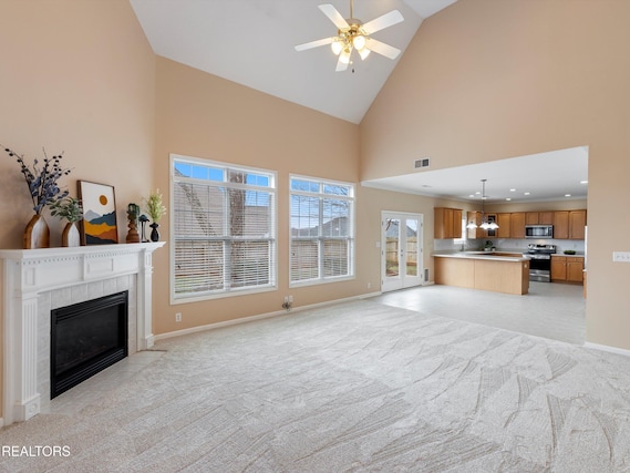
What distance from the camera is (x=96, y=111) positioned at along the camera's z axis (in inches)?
130

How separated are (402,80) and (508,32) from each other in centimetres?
183

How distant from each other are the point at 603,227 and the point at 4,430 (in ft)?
20.4

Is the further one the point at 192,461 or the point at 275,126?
the point at 275,126

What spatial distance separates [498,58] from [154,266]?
230 inches

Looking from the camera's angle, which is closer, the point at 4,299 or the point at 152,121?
the point at 4,299

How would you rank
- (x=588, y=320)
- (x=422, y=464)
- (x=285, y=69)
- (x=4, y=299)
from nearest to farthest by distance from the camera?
(x=422, y=464)
(x=4, y=299)
(x=588, y=320)
(x=285, y=69)

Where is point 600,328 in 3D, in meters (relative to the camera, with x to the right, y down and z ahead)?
(3.59, 1.15, 3.77)

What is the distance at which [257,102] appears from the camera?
5.19 meters

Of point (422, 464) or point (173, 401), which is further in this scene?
point (173, 401)

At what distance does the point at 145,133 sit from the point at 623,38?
593 centimetres

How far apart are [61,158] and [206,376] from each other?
8.13 ft

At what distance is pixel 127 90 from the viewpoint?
372cm

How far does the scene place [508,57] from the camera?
4.47 metres

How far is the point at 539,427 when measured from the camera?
2.26 metres

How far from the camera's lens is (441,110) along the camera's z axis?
5292 mm

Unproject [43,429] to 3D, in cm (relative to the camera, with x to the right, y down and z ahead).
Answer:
(-202, 144, 237)

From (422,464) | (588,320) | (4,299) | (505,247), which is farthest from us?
(505,247)

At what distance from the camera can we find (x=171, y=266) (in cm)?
441

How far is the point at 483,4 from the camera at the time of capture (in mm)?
4724

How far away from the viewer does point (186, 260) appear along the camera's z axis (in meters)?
4.56

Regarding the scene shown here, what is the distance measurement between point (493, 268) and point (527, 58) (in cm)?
505

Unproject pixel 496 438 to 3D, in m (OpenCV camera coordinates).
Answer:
(1.28, 1.42, 2.15)
